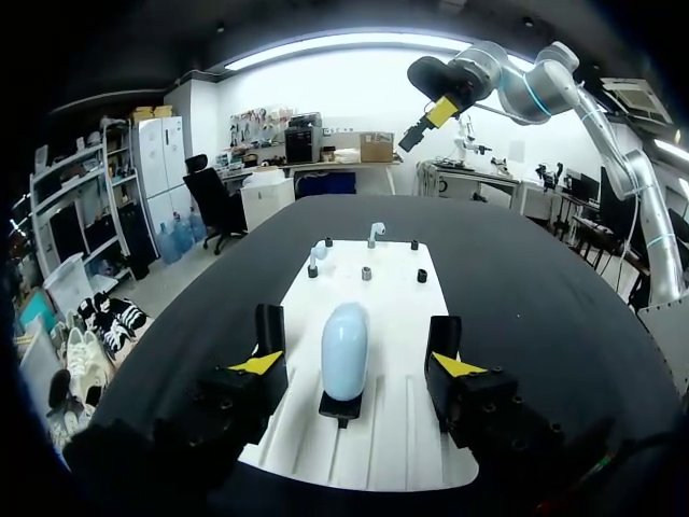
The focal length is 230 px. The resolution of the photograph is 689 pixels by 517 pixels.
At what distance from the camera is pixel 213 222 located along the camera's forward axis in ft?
6.858

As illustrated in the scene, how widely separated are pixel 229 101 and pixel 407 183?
3.146 m

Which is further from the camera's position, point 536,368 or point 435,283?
point 435,283

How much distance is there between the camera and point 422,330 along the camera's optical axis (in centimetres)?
18.0

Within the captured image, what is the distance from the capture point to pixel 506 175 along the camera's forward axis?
75.21 inches

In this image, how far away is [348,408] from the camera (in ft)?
0.326

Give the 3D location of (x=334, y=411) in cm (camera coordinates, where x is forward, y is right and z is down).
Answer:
(9.7, -1.3, 7.0)

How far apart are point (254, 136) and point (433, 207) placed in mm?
3317

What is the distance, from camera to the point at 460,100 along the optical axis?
20.7 centimetres

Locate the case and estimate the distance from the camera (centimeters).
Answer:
(346, 347), 10.3 centimeters

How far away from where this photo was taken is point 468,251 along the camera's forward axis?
1.069ft

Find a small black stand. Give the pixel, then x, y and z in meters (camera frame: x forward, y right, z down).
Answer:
(338,406), at (0.100, -0.011, 0.069)

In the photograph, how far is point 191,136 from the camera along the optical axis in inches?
85.14

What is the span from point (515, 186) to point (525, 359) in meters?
2.499

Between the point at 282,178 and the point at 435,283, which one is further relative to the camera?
the point at 282,178

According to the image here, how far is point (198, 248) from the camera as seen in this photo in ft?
7.671

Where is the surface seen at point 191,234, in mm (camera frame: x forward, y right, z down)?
(2311, -2183, -478)

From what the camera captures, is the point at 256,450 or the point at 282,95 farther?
the point at 282,95

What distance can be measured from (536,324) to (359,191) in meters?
2.928
